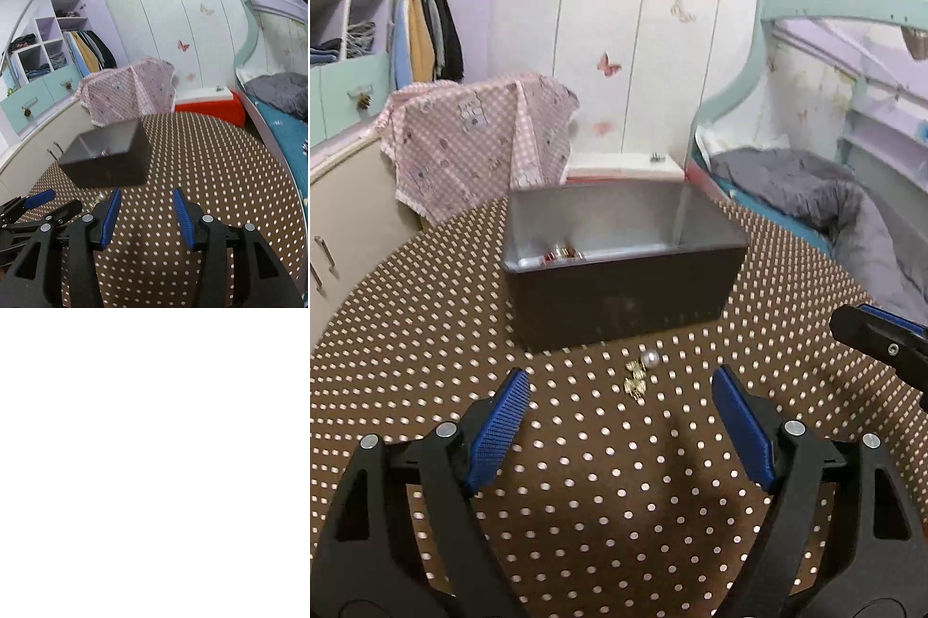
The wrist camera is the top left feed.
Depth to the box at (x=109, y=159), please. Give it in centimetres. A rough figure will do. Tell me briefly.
Relative to the camera, the box at (x=109, y=159) sits at a depth of 19 centimetres.
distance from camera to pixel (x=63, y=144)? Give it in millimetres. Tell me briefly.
The camera sees pixel (x=63, y=144) at a depth of 797 millimetres.
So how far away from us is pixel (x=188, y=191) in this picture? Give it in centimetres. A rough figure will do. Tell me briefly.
Seen from the camera, pixel (x=188, y=191) lies at a depth of 19 centimetres.
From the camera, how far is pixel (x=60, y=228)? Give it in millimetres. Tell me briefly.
Along the camera's viewing axis, pixel (x=60, y=228) is 68 millimetres out.
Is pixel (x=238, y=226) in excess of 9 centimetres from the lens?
Yes
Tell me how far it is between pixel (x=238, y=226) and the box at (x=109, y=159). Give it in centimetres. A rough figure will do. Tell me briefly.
As the crow flies, pixel (x=238, y=226) to the box at (x=109, y=159) is 18 centimetres.
